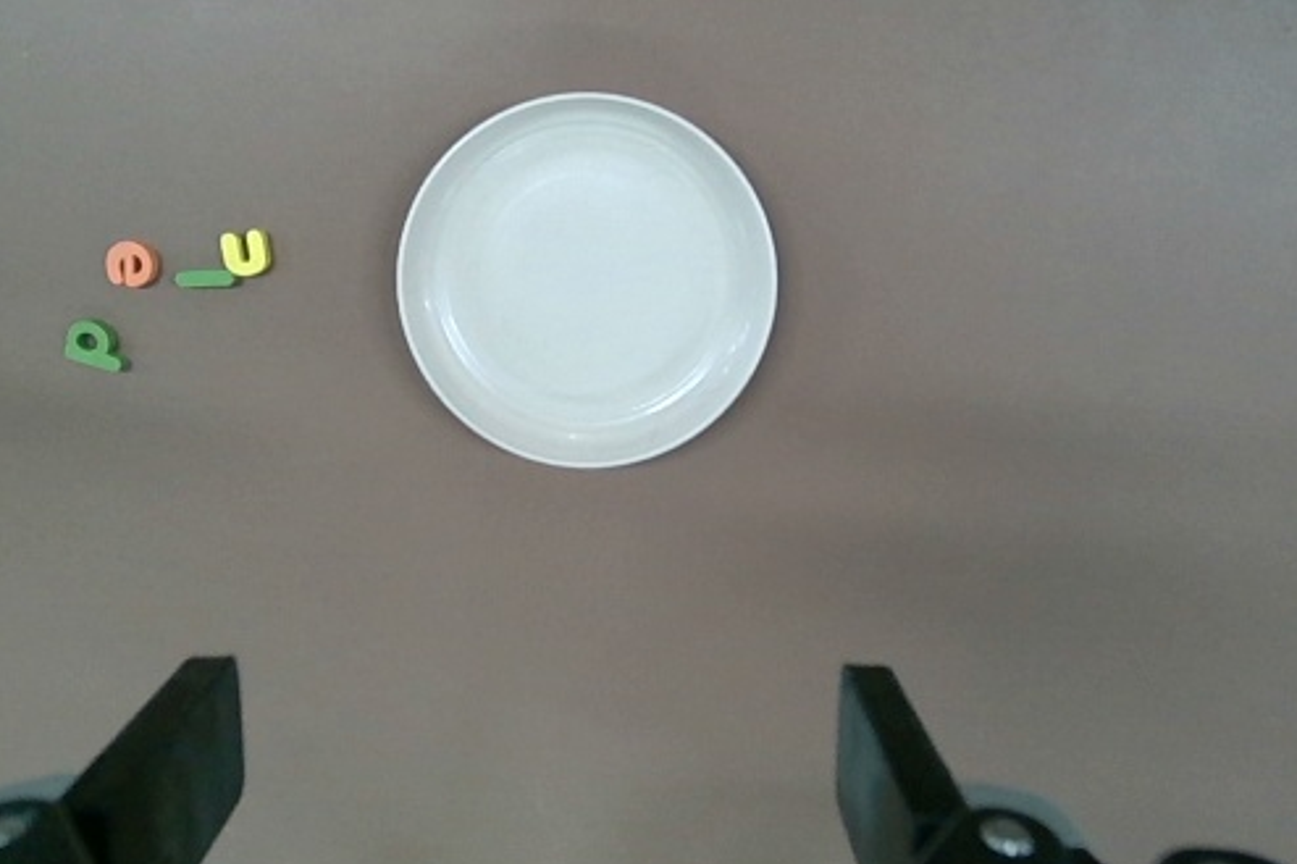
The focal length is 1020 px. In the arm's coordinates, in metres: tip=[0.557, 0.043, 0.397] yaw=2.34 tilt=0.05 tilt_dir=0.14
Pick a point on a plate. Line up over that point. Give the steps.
Plate: pixel (589, 261)
Going straight down, the gripper lands at: (608, 315)
Offset right in the image ≈ -0.010 m
Offset up in the image ≈ 0.030 m
Image right, in the arm's axes = (cos(yaw), sin(yaw)) = (cos(2.34), sin(2.34)) = (-0.696, 0.718)
Image up, in the arm's axes = (-sin(yaw), cos(yaw)) = (-0.718, -0.696)
Move = offset right × image right + offset up × image up = -0.010 × (-0.696, 0.718) + 0.030 × (-0.718, -0.696) = (-0.015, -0.028) m
Target = tip + move = (0.557, 0.043) + (-0.015, -0.028) = (0.542, 0.015) m
Length of the move = √((-0.015)² + (-0.028)²) = 0.032 m
Lined up before the move (within 0.02 m)? 0.032 ≥ 0.02, so no
